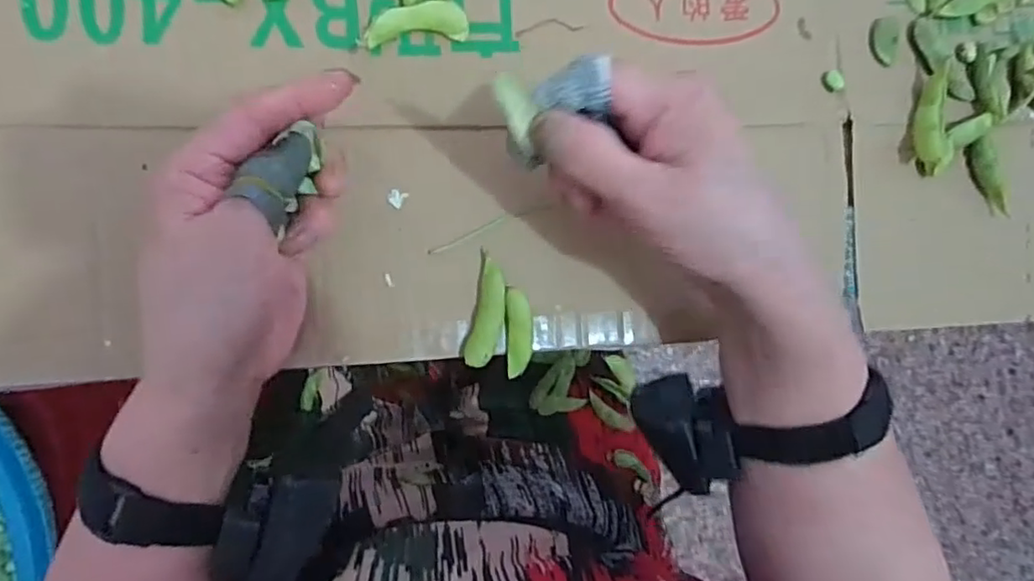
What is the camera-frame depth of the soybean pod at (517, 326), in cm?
32.0
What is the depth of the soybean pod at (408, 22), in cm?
31.5
